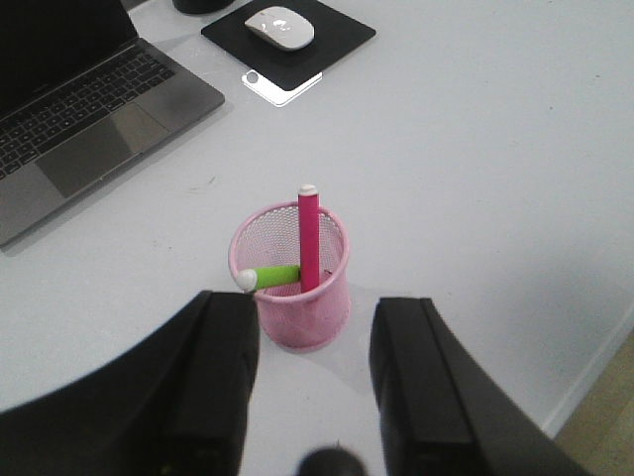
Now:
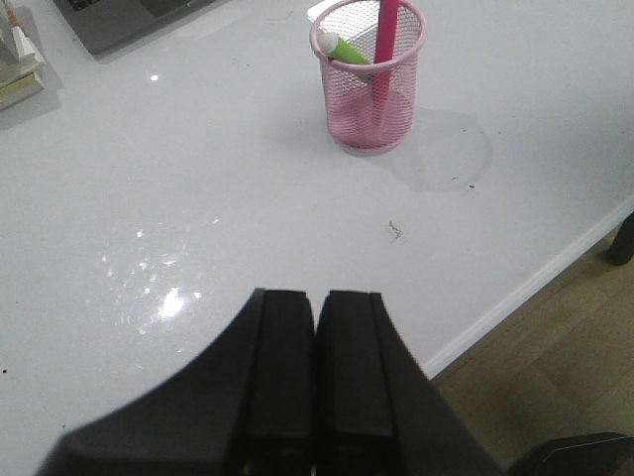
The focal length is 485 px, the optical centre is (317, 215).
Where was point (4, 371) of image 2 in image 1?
out of view
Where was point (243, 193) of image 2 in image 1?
hidden
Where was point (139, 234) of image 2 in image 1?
out of view
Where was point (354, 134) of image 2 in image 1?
[289, 337]
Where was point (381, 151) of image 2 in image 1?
[320, 346]
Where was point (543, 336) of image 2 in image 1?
hidden
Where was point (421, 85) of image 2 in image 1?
[353, 259]
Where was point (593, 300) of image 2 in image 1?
hidden
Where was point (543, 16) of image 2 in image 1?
[463, 169]
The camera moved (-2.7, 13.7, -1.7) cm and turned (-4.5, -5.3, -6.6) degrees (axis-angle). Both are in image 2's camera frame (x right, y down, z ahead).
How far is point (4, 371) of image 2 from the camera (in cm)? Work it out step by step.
In image 1: out of view, so can't triangulate
Depth ≈ 36.7 cm
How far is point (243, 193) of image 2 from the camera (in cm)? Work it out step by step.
In image 1: hidden, so can't triangulate
Depth ≈ 42.9 cm
